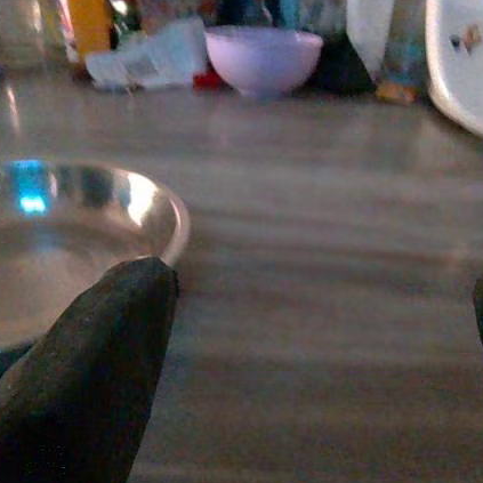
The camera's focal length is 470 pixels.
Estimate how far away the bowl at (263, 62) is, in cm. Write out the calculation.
Real size ≈ 12.0 cm
Endpoints: (211, 62), (316, 62)
Apparent size = 316 - 211 = 105 px
Distance = focal length * real size / apparent size = 470 * 12.0 / 105 = 53.7 cm
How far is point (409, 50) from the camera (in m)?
0.611
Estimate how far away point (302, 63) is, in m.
0.519
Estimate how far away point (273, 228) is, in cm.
26.5
